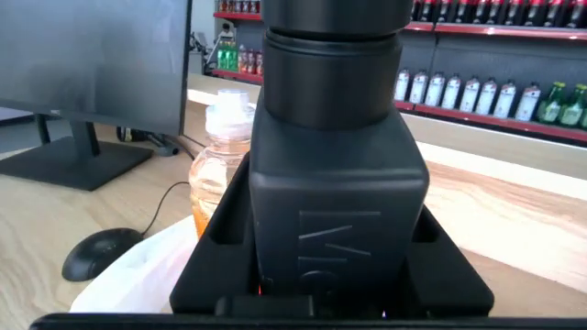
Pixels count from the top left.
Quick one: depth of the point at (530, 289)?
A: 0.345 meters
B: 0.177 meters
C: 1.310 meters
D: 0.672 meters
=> A
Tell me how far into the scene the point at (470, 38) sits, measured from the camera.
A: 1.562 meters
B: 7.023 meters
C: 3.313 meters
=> A
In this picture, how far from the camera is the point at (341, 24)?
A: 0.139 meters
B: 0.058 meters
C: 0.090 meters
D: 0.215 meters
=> B
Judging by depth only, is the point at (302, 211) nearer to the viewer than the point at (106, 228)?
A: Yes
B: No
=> A
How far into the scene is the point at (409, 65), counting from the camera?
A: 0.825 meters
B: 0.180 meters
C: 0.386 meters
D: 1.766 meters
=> D
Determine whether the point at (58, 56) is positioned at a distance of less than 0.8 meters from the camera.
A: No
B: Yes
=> B
